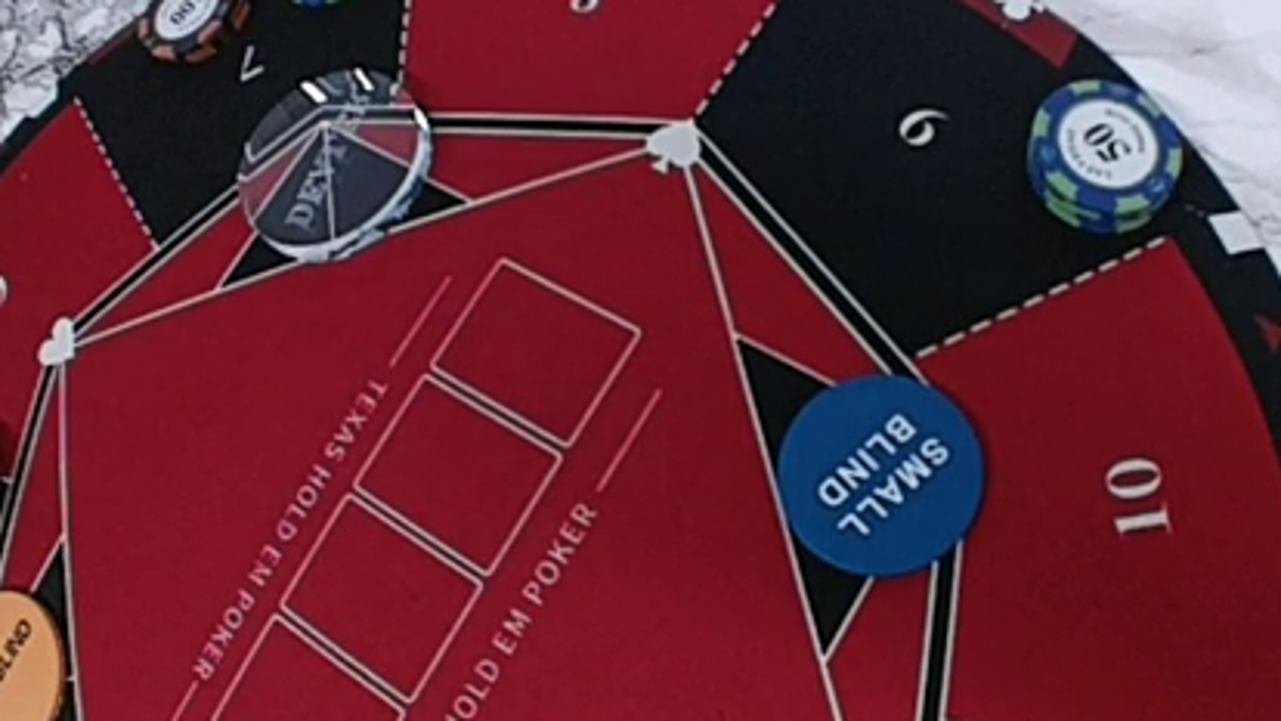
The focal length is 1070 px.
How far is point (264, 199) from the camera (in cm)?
29.1
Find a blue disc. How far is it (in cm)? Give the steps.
Pixel: (880, 465)
Opposite edges: (778, 478), (982, 478)
Apparent span = 982 - 778 = 204 px
Actual span ≈ 4.8 cm
Distance from the camera = focal length × actual span / apparent span = 1070 × 4.8 / 204 = 25.2 cm
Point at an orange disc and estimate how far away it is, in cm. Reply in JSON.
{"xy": [7, 657], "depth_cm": 25.1}
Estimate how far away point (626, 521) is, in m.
0.253
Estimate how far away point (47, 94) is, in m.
0.330
